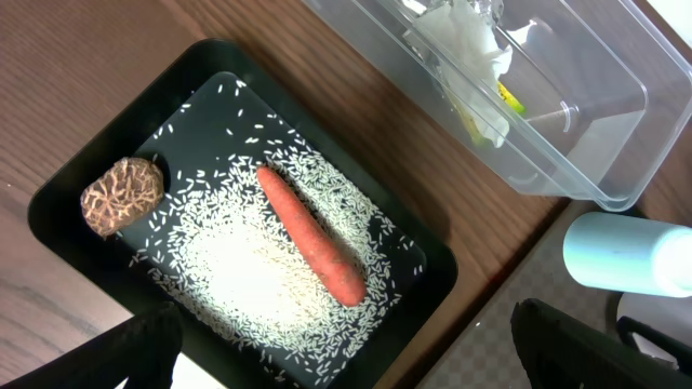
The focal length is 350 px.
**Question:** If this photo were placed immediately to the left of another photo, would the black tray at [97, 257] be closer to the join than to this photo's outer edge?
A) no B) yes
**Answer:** A) no

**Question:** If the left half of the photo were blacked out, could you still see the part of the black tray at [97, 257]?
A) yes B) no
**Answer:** B) no

